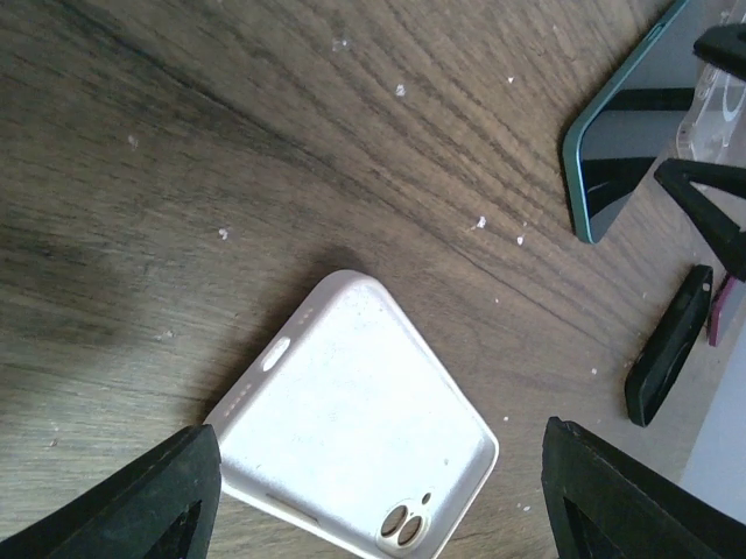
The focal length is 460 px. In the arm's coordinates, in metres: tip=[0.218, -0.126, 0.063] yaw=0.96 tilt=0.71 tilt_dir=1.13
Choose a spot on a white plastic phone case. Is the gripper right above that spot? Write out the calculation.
White plastic phone case: at (351, 437)
Spot straight below the gripper: (266, 363)
Gap right in the picture: about 0.032 m
Gap up in the picture: about -0.044 m
Picture right, in the arm's axes = (cos(yaw), sin(yaw)) = (cos(0.96), sin(0.96)) = (0.574, 0.819)
Picture up, in the arm's axes = (-sin(yaw), cos(yaw)) = (-0.819, 0.574)
Move = gap right * picture right + gap up * picture up = 0.032 * (0.574, 0.819) + (-0.044) * (-0.819, 0.574) = (0.054, 0.001) m
Goal = tip + move = (0.218, -0.126) + (0.054, 0.001) = (0.272, -0.125) m
Length of the move = sqrt(0.054^2 + 0.001^2) = 0.054 m
Lined up (within 0.02 m)? 0.054 >= 0.02, so no
